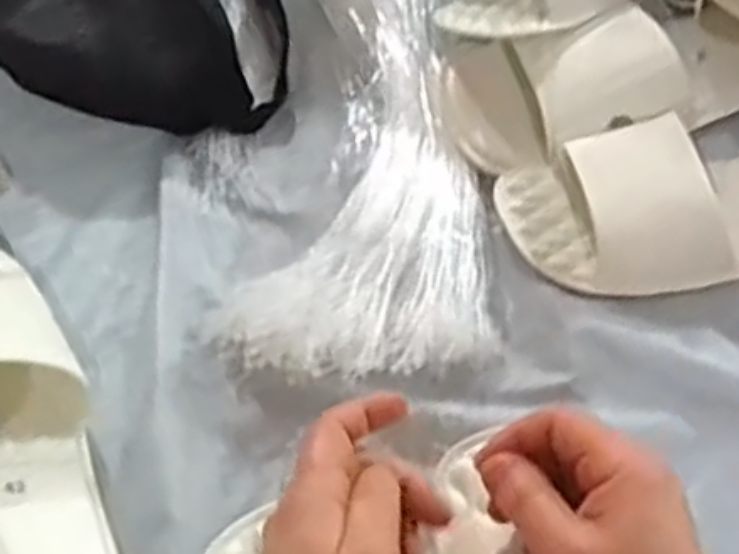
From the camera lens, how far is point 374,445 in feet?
1.664

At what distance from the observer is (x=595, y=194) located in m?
0.556

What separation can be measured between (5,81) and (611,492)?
0.480m

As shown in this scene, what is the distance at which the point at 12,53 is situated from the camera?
0.644 metres

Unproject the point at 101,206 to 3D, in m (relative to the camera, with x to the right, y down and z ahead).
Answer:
(-0.162, -0.043, 0.611)

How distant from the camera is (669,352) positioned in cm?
53.3

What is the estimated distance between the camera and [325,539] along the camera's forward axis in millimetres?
368

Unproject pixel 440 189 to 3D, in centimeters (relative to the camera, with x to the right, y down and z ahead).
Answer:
(4.1, -5.0, 57.7)

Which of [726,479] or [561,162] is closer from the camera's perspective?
[726,479]

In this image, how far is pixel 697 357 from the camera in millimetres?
531

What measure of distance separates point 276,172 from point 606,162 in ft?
0.651

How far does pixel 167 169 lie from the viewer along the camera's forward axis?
0.610 meters

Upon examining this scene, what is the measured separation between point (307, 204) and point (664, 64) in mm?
226

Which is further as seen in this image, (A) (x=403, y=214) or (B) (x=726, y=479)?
(A) (x=403, y=214)

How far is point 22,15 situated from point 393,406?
390mm

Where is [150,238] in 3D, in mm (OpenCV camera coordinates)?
(-128, -23, 591)

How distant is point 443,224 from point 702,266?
14.5cm

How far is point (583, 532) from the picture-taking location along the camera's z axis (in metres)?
0.381

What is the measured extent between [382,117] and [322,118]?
5.7cm

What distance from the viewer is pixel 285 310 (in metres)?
0.518
